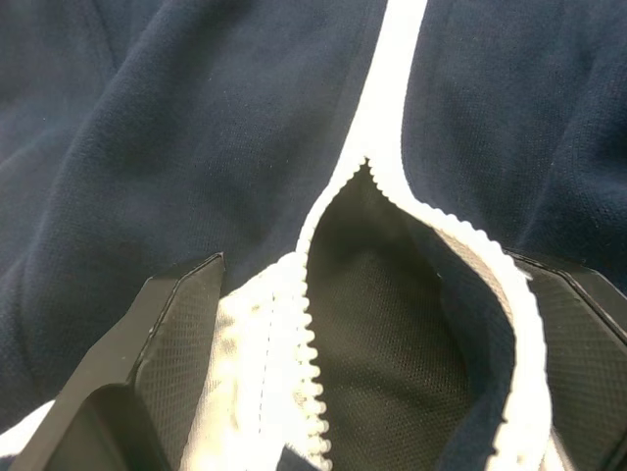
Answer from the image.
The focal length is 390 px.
1. Distance, the parted zipper teeth located at (x=383, y=187) to the surface at (x=181, y=196)?
[1] 3.4 cm
[2] 5.4 cm
2
2. how far away is the surface at (x=23, y=399) from the camera in this shot
[1] 15.1 cm
[2] 4.1 cm
[3] 7.9 cm
[4] 2.2 cm
3
3. Tell me if the parted zipper teeth located at (x=383, y=187) is beyond 10 cm from the camera.
[1] No
[2] Yes
1
4. From where the camera stands, is the surface at (x=269, y=183) or the surface at (x=449, y=254) closer?
[1] the surface at (x=269, y=183)
[2] the surface at (x=449, y=254)
2
